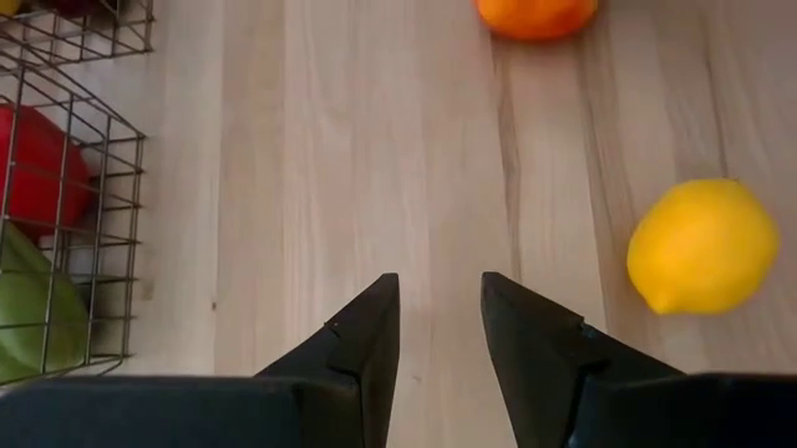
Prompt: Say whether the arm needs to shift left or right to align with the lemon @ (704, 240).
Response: Right!

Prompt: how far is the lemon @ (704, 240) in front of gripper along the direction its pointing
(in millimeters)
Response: Around 65 millimeters forward.

